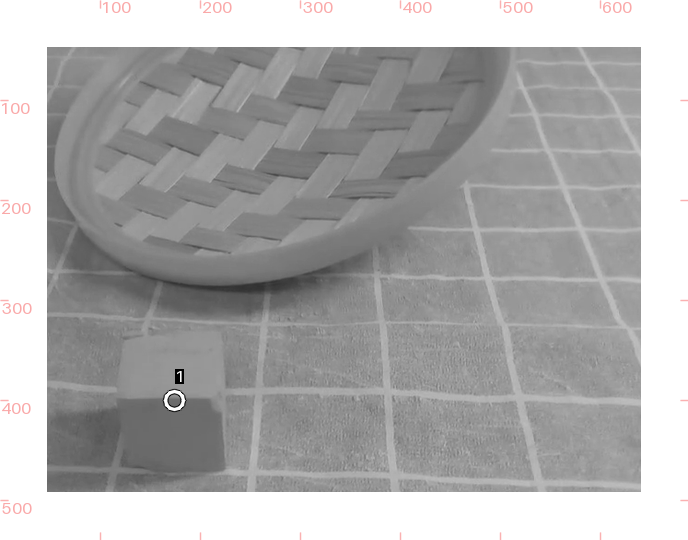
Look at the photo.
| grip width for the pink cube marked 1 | 35 millimeters. |
